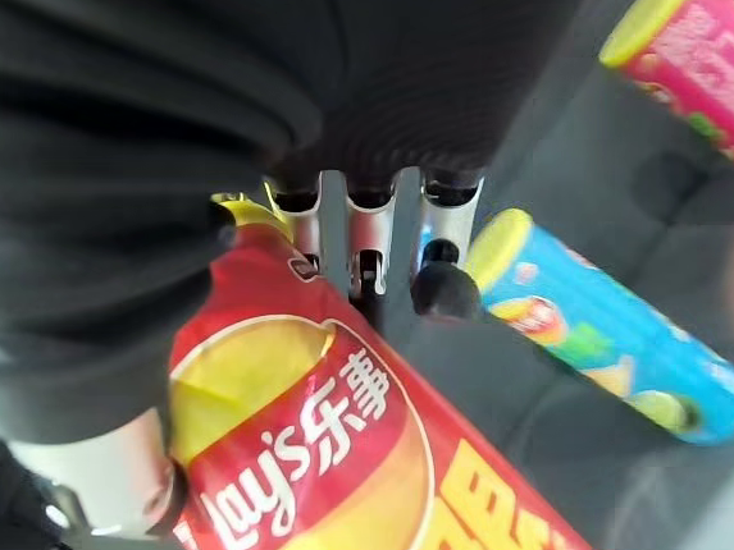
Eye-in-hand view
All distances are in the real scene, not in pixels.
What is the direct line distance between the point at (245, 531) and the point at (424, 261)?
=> 0.093 metres
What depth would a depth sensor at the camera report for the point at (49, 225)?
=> 0.047 metres
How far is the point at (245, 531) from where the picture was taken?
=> 0.080 metres
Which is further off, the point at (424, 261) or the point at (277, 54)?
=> the point at (424, 261)
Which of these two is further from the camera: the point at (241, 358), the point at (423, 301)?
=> the point at (423, 301)
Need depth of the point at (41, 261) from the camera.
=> 0.047 metres
